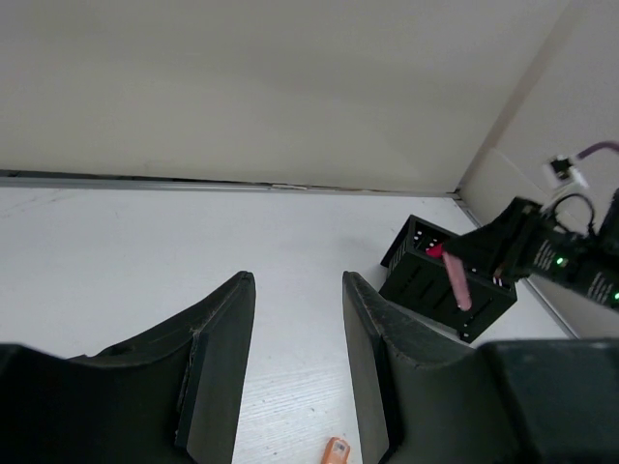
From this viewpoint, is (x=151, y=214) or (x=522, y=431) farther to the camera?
(x=151, y=214)

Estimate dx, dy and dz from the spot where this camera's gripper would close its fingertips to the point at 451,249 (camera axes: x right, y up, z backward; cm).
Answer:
(18.8, 0.0, -34.6)

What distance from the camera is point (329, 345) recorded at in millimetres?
568

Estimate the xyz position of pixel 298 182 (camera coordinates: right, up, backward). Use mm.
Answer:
(-31, 124, -848)

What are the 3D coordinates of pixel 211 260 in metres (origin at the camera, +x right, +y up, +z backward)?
(-0.164, -0.037, -0.615)

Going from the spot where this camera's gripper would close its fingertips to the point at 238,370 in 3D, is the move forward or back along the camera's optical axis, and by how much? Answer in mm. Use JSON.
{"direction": "back", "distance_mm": 33}

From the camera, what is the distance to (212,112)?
66.6 centimetres

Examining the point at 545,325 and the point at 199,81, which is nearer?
the point at 199,81

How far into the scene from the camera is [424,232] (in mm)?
646

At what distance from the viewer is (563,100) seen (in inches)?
31.58

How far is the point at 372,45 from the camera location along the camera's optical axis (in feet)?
2.238

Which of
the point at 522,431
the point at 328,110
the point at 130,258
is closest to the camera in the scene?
the point at 522,431

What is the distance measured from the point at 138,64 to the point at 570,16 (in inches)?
33.34

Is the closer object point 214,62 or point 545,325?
point 214,62

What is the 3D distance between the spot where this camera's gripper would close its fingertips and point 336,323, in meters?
0.470

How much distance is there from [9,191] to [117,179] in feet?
0.524

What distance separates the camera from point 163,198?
26.91 inches

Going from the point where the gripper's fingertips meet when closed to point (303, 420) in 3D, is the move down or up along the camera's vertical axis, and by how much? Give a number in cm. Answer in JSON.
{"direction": "down", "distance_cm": 21.7}

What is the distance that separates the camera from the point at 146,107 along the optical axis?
62.1 cm

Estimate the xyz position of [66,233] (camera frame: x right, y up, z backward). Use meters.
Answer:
(-0.372, 0.006, -0.567)

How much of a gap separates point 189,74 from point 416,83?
447mm

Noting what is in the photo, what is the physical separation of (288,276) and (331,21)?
0.433 m

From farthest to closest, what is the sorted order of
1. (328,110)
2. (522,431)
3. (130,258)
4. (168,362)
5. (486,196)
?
(486,196)
(328,110)
(130,258)
(168,362)
(522,431)

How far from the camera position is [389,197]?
3.013 feet

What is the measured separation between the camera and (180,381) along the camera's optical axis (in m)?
0.066

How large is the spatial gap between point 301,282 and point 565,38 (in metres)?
0.757

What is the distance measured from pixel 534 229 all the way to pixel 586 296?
0.083 metres
